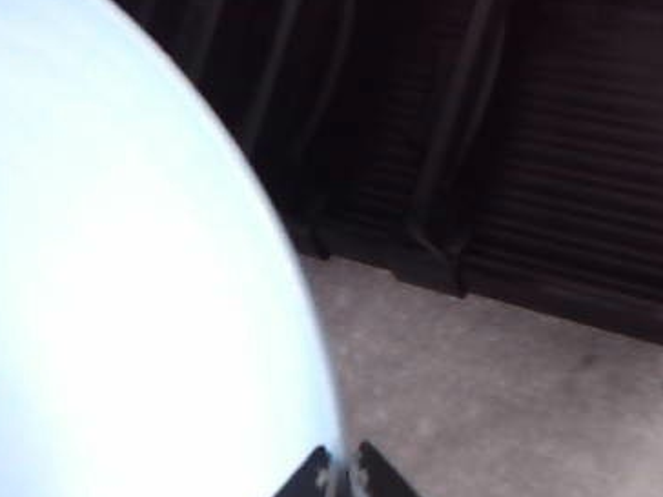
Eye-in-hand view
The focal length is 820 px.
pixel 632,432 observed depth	24cm.
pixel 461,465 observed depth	26cm.
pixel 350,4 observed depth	27cm.
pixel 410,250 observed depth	25cm.
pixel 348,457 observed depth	12cm.
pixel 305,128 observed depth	26cm.
